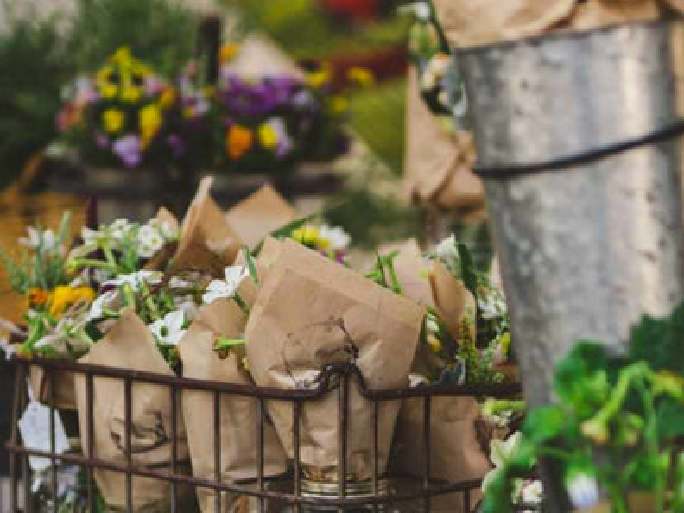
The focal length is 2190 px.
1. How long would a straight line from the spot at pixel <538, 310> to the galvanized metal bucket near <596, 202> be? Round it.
8 cm.
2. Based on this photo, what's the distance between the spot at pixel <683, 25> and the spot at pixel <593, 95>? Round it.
7 cm.
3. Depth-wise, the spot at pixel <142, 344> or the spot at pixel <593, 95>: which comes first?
The spot at pixel <593, 95>.
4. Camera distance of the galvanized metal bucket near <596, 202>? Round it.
133 cm.
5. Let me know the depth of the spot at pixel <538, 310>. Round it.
135 cm.
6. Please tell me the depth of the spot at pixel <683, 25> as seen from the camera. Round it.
134 cm.
